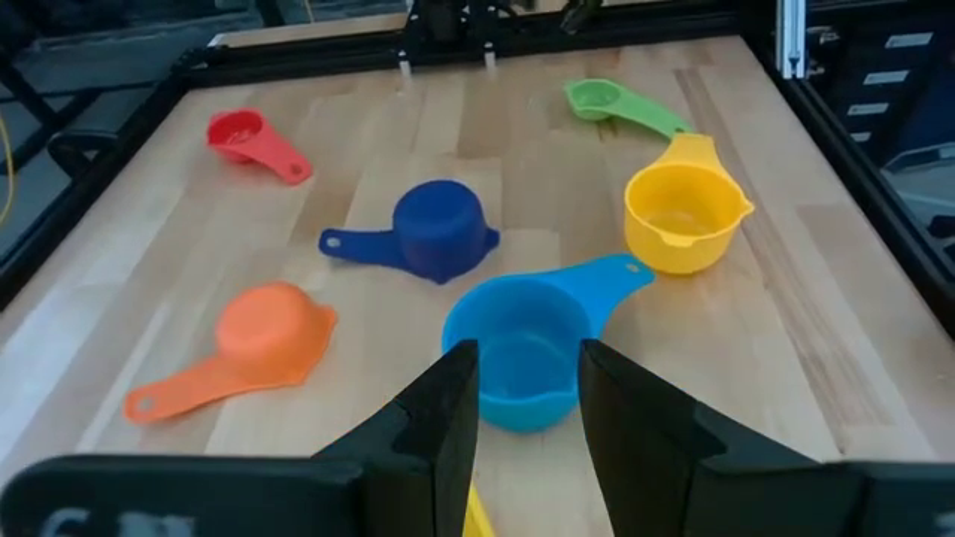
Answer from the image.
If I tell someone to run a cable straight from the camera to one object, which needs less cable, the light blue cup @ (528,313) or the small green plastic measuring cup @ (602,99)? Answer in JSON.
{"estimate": "the light blue cup"}
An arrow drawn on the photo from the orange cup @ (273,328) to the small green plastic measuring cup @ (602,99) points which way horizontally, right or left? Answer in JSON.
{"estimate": "right"}
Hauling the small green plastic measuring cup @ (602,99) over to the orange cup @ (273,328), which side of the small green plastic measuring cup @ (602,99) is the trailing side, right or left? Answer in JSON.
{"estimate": "right"}
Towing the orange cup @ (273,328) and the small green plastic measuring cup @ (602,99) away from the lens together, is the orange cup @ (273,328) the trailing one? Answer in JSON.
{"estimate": "yes"}
